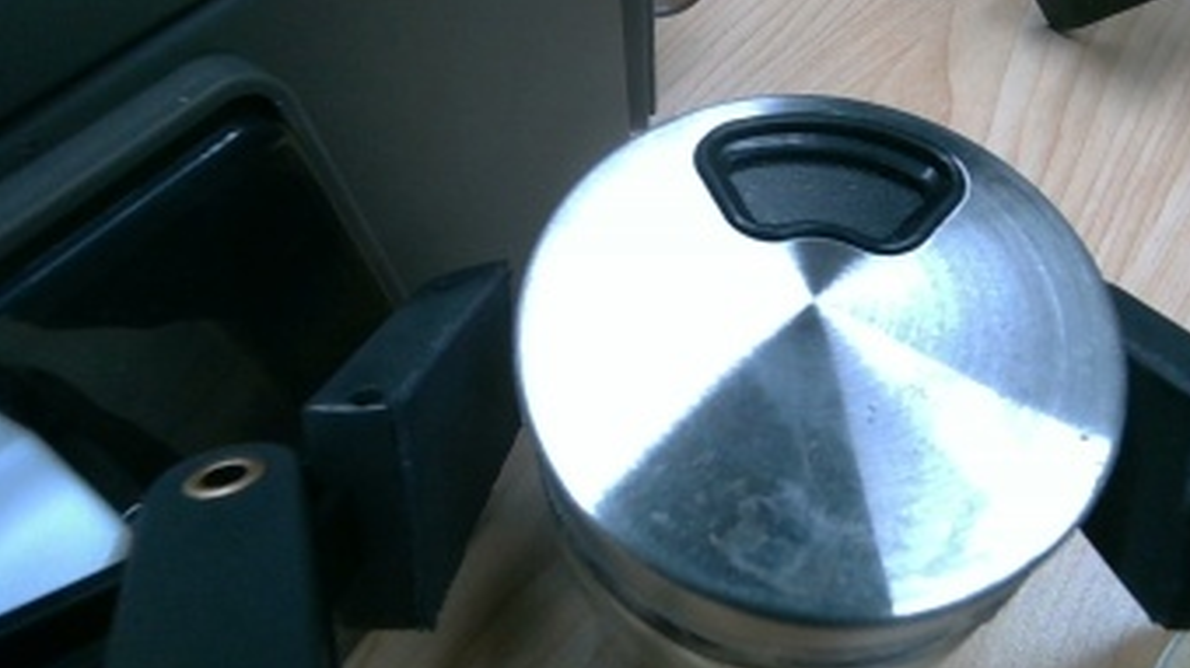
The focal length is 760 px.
Q: Does the width of the round metal lid exceed 130 mm?
A: no
Q: What distance separates the round metal lid from the camera? Reply in plain English.
A: The camera's distance to the round metal lid comes out to 71 mm.
